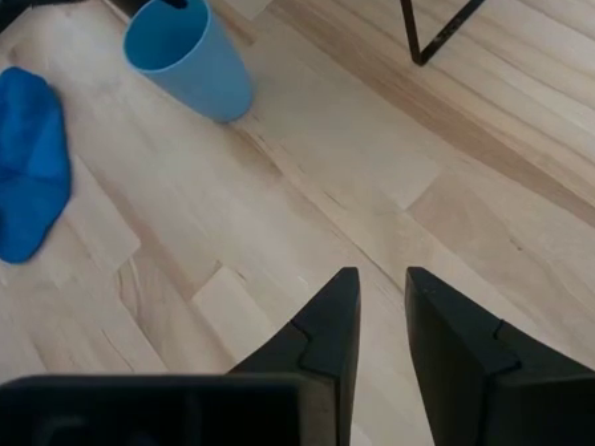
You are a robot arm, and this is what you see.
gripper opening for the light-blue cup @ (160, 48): 7.1 centimeters
